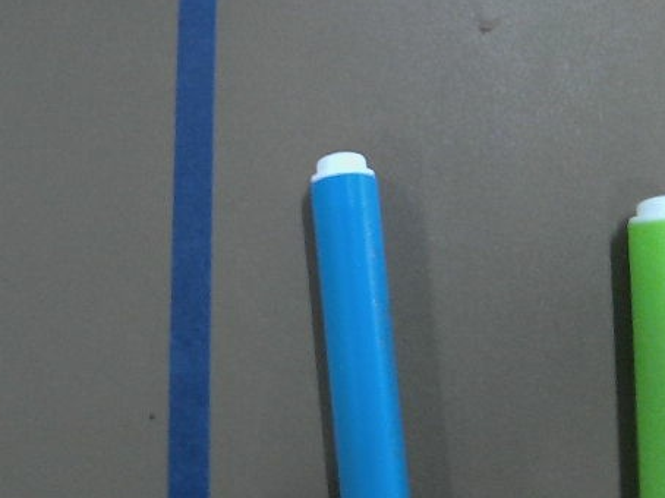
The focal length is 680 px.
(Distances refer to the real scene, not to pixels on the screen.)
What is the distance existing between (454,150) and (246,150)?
0.171ft

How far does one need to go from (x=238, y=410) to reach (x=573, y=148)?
0.104 m

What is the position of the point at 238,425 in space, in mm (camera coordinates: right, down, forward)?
(-23, 42, 163)

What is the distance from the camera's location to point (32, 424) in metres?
0.162

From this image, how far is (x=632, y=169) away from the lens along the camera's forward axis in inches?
6.70

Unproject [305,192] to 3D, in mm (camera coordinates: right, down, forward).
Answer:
(-7, -14, 169)

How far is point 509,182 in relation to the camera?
0.557 feet

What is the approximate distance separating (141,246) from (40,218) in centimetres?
2.7

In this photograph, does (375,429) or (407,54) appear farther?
(407,54)

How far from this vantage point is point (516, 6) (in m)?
0.175

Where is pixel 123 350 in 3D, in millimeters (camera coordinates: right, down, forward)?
(-51, 25, 164)

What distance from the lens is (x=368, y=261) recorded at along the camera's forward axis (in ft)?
0.506

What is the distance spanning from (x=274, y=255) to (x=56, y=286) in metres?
0.055

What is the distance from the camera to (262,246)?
0.549 feet

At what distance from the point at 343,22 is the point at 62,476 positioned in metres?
0.133

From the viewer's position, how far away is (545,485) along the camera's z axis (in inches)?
6.38

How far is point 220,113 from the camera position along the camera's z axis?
0.561ft

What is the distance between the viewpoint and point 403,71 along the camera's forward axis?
0.566ft

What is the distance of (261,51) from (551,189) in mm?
81
